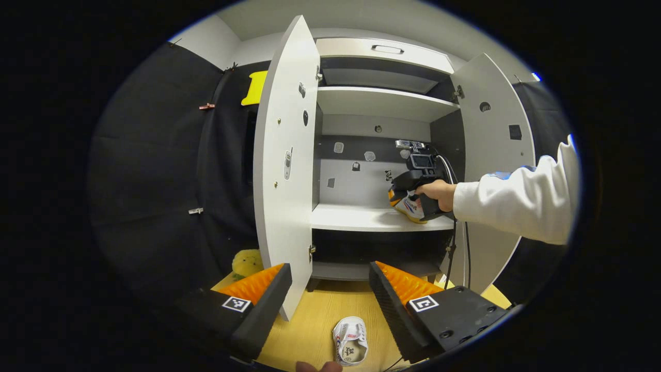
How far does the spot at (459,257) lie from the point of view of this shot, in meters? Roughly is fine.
Approximately 0.33 m.
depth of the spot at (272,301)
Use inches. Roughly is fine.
Roughly 3 in.
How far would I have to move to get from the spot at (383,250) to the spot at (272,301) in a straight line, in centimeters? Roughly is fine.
Around 59 cm, point to point.
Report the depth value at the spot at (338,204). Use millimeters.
Roughly 692 mm from the viewpoint.
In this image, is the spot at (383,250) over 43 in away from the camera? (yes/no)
no
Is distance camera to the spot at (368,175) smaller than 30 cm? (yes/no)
no
